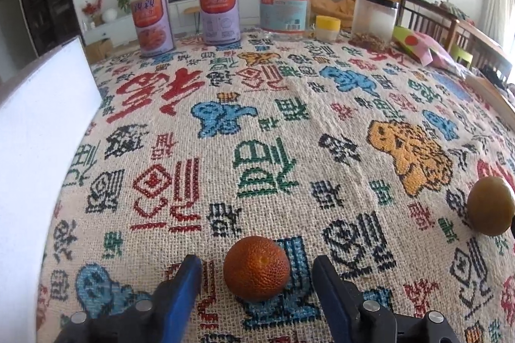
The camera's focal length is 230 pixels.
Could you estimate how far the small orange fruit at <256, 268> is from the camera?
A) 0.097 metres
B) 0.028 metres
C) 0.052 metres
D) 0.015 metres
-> A) 0.097 metres
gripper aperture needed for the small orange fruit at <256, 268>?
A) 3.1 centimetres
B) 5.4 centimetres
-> A) 3.1 centimetres
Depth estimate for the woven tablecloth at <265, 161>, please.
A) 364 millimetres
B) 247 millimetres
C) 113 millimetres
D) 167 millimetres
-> D) 167 millimetres
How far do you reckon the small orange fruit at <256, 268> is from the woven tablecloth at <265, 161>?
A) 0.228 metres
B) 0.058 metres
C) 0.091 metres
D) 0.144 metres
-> C) 0.091 metres
